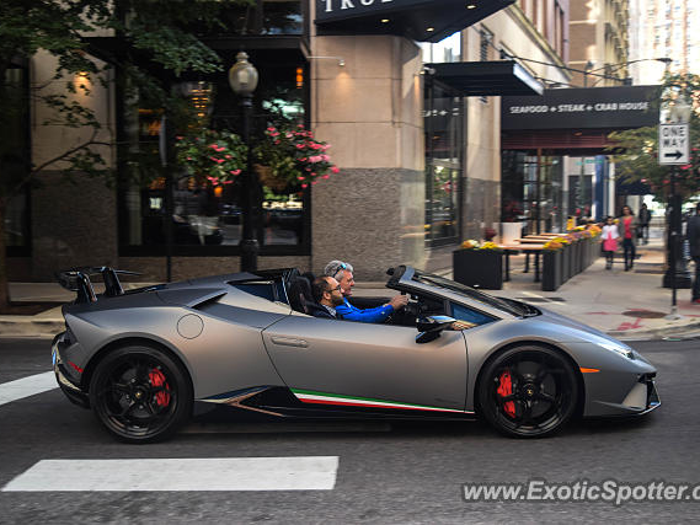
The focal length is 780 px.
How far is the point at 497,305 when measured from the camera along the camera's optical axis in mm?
5835

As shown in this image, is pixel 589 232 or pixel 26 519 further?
pixel 589 232

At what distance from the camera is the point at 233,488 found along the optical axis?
4.58m

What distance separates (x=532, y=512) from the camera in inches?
162

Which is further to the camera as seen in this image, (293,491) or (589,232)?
(589,232)

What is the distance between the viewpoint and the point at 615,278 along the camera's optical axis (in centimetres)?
1878

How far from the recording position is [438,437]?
5.56 metres

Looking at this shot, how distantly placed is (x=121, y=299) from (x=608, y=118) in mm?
22219

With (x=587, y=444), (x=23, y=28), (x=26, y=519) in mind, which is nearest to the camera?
(x=26, y=519)

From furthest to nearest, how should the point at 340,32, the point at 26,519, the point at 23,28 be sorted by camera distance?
the point at 340,32
the point at 23,28
the point at 26,519

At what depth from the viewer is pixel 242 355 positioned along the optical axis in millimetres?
5434

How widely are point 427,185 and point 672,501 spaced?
14.9 metres

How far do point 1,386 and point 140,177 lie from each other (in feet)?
19.1

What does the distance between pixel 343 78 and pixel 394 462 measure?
12602 mm

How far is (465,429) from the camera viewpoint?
5.71 meters

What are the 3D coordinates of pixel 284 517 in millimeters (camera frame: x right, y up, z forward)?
(-343, -1343, 4113)

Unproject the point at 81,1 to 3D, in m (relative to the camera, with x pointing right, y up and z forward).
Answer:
(-4.12, 4.01, 12.05)

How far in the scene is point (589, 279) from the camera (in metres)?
18.5

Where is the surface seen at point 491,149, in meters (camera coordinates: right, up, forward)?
(4.67, 3.73, 25.58)

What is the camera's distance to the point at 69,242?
16.1 metres

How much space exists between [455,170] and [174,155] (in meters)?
8.90

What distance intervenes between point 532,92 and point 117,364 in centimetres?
1877

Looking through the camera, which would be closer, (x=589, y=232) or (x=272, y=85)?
(x=272, y=85)
